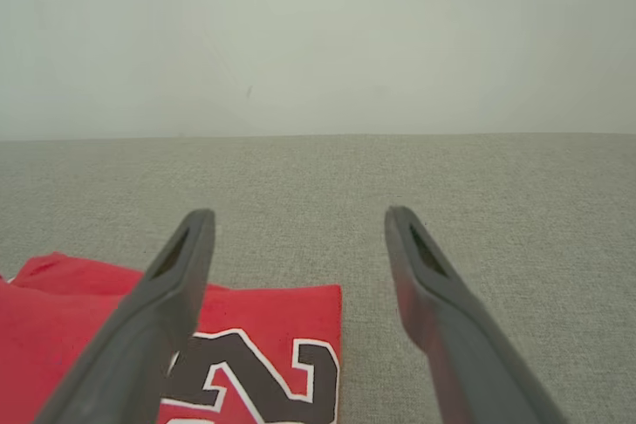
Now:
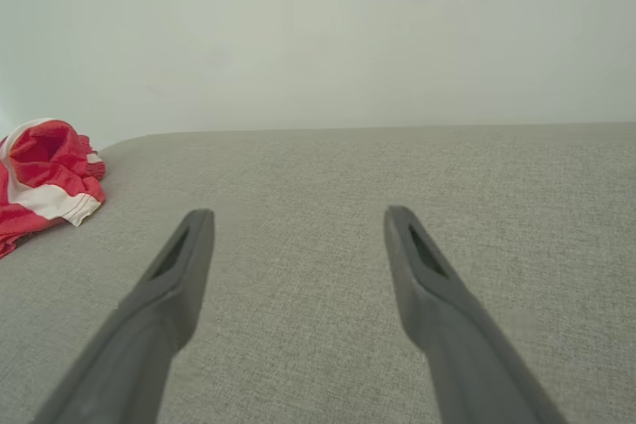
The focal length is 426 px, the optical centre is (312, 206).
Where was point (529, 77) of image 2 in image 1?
[254, 107]
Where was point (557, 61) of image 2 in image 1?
[272, 95]
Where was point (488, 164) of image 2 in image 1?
[173, 176]
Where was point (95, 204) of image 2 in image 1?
out of view
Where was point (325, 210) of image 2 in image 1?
[23, 217]
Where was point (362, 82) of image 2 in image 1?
[117, 103]
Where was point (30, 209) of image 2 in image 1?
out of view
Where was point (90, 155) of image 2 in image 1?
out of view
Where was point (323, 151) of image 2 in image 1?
[45, 165]
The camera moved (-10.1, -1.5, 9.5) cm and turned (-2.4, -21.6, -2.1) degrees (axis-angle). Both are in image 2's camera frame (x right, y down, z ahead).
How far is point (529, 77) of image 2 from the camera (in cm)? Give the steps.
Match in image 1: (254, 107)
Lens distortion: small
Without the rotation = (254, 107) rotated by (2.4, 21.6, 2.1) degrees = (421, 86)
Disparity in x = 421 − 529 = -108 px
Pixels from centre = 421 − 312 = 109 px
Depth = (focal length × move right − pixels from centre × move ahead) ÷ disparity = (426 × (-10.1) − 109 × 9.5) ÷ (-108) = (-4302.6 − 1035.5) ÷ (-108) = -5338.1 ÷ (-108) = 49.4 cm
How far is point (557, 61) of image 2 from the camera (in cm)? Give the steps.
Match in image 1: (272, 95)
Lens distortion: small
Without the rotation = (272, 95) rotated by (2.4, 21.6, 2.1) degrees = (441, 72)
Disparity in x = 441 − 557 = -116 px
Pixels from centre = 441 − 312 = 129 px
Depth = (focal length × move right − pixels from centre × move ahead) ÷ disparity = (426 × (-10.1) − 129 × 9.5) ÷ (-116) = (-4302.6 − 1225.5) ÷ (-116) = -5528.1 ÷ (-116) = 47.7 cm
